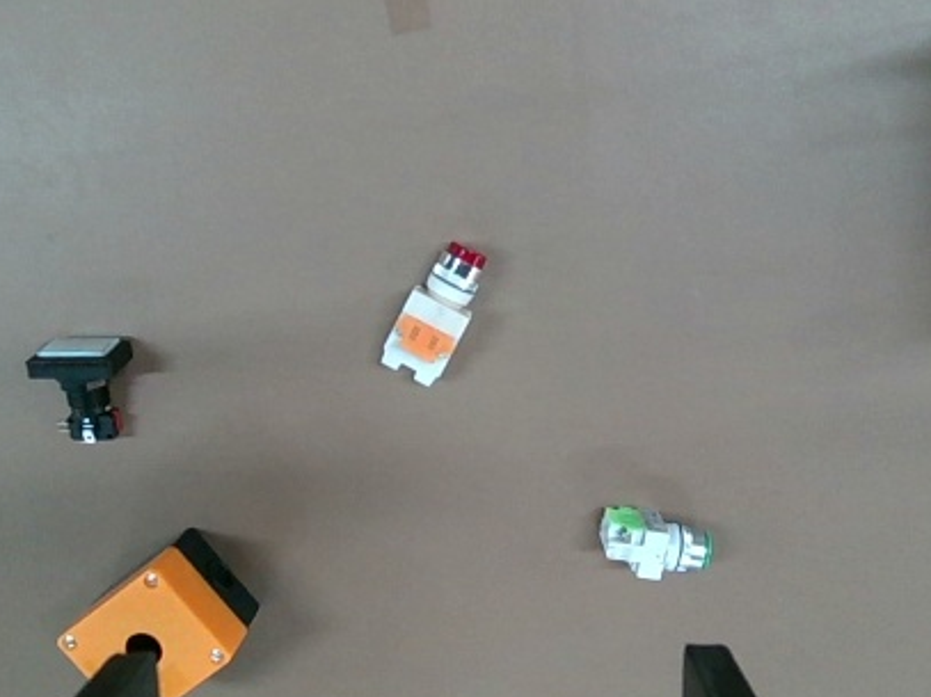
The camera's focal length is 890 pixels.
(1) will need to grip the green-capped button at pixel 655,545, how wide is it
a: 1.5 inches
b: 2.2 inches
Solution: a
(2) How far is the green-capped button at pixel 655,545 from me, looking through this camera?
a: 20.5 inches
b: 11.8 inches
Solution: a
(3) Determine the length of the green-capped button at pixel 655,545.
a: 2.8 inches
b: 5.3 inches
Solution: a
